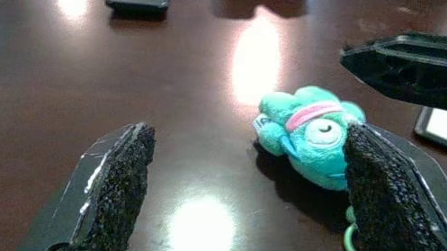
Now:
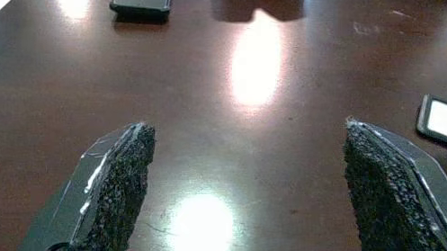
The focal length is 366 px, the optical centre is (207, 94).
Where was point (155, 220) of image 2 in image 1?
[151, 232]
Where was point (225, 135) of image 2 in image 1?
[226, 137]
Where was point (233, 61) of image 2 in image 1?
[234, 59]
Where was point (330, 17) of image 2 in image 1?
[334, 14]
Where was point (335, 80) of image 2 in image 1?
[341, 79]
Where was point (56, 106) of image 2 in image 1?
[47, 107]
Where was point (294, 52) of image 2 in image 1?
[298, 50]
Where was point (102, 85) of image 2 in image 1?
[97, 84]
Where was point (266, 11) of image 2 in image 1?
[268, 7]
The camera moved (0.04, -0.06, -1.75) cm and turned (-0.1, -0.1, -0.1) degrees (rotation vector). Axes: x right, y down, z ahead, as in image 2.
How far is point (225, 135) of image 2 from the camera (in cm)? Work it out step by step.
Match in image 1: (226, 137)
Lens distortion: small
With the camera's turn undone = (226, 137) rotated by (0.1, 0.1, 0.1) degrees = (227, 136)
Disparity in x = 227 - 225 = 2 px, too small to triangulate
Depth by eye: about 29.4 cm
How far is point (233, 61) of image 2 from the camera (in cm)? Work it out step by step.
Match in image 1: (234, 59)
Lens distortion: small
With the camera's turn undone = (234, 59) rotated by (0.1, 0.1, 0.1) degrees = (235, 58)
Disparity in y = 58 - 61 = -3 px, too small to triangulate
Depth by eye: about 39.1 cm
